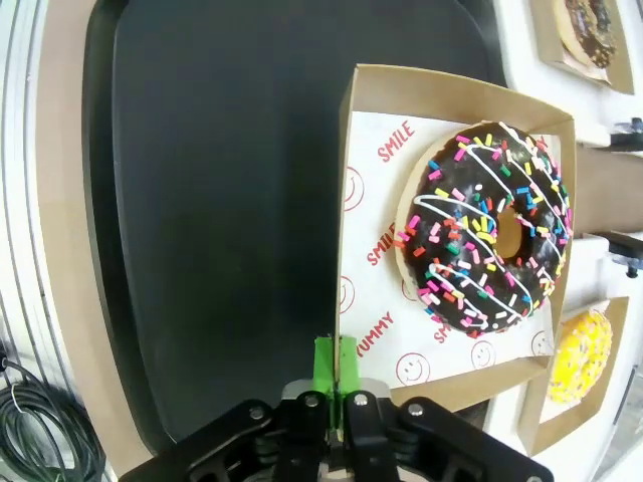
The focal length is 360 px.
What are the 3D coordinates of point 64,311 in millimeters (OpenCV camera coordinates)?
(-149, 37, 171)

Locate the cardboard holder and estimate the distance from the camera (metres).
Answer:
[374,100], 0.124 metres

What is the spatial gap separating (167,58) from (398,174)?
138 mm

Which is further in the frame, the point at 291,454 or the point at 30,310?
the point at 30,310

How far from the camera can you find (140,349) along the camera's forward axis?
18.8 cm

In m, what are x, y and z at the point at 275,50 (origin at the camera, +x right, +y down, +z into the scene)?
(-0.026, -0.110, 0.179)

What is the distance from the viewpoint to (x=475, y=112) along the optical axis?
132mm

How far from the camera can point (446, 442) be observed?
0.271 feet

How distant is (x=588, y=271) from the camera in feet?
0.917

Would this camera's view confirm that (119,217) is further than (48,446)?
No

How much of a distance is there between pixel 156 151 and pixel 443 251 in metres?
0.150

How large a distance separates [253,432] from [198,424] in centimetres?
14.4

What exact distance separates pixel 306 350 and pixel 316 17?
20.0cm

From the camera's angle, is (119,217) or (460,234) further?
(119,217)

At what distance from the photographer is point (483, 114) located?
133 millimetres

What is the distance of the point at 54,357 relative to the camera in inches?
11.70

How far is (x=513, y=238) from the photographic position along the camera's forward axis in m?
0.132

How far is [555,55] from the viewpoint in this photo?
207 mm
